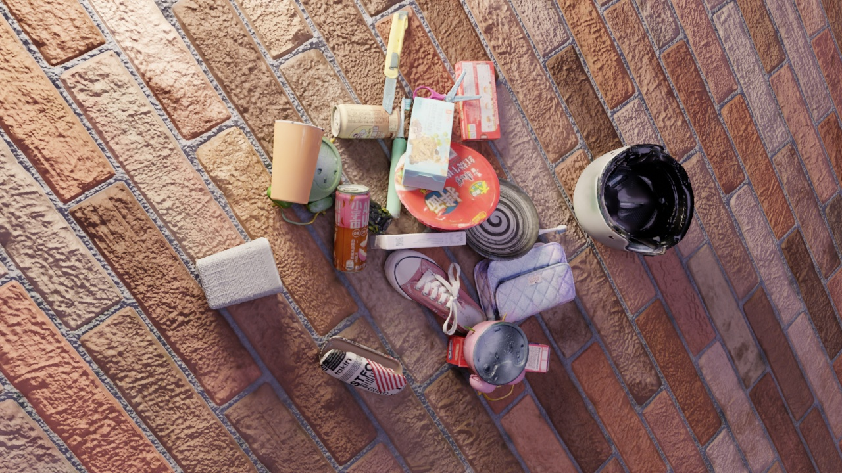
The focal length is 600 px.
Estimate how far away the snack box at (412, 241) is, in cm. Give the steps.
Edge pixels: (370, 243), (466, 238)
Physical size ≈ 17.5 cm
Apparent size = √((466 − 370)² + (243 − 238)²) = 96 px
Distance = focal length × physical size / apparent size = 600 × 17.5 / 96 = 109.4 cm
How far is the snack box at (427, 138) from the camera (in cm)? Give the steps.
Edge pixels: (436, 99), (421, 188)
Physical size ≈ 16.1 cm
Apparent size = √((436 − 421)² + (188 − 99)²) = 90 px
Distance = focal length × physical size / apparent size = 600 × 16.1 / 90 = 107.3 cm
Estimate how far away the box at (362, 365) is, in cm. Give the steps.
Edge pixels: (321, 350), (406, 384)
Physical size ≈ 16.5 cm
Apparent size = √((406 − 321)² + (384 − 350)²) = 92 px
Distance = focal length × physical size / apparent size = 600 × 16.5 / 92 = 107.6 cm
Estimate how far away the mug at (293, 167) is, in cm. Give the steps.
Edge pixels: (299, 122), (287, 201)
Physical size ≈ 12.8 cm
Apparent size = √((299 − 287)² + (201 − 122)²) = 80 px
Distance = focal length × physical size / apparent size = 600 × 12.8 / 80 = 96.0 cm
